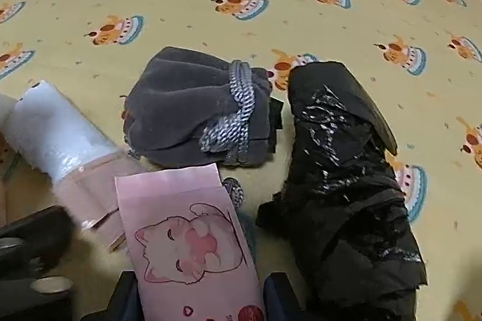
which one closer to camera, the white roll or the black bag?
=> the black bag
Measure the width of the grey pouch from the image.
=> approximately 0.055m
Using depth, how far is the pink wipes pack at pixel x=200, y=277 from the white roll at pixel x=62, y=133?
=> approximately 0.084m
